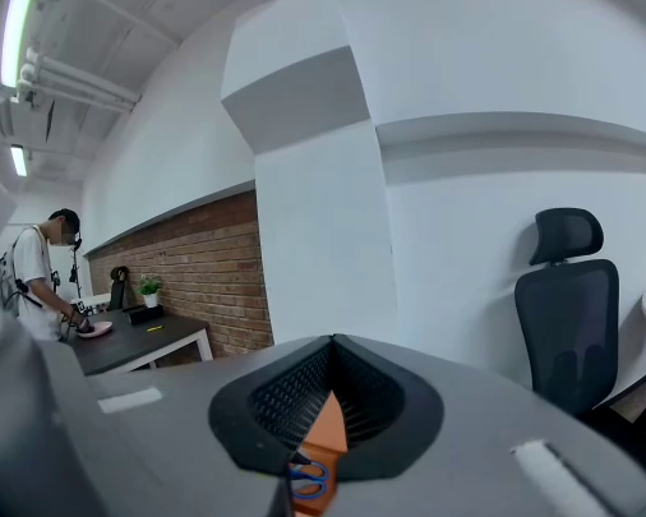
> Distance from camera: which is greater, the spot at pixel (355, 124) or the brick wall near (203, 269)?
the brick wall near (203, 269)
> how far the spot at pixel (355, 124) from the brick wall near (203, 269)
(Unit: centimetres)
around 107.3 cm
> Measure how far the spot at pixel (290, 269) and the spot at pixel (378, 377) are from each other. (Unit: centimetres)
around 54.5 cm
> Depth reading at the spot at pixel (439, 73), in centimetres?
around 37.0 cm
> If you measured from the camera, how much farther would the spot at pixel (331, 204) be than the spot at pixel (378, 377), in centimetres?
around 45.6 cm
> I want to know how far the spot at pixel (410, 151) is from the spot at pixel (331, 204). (Unit: centimetres)
around 36.8 cm
> Distance of the spot at pixel (372, 336) relative to the spot at pixel (439, 73), in centimetres?
around 82.6 cm
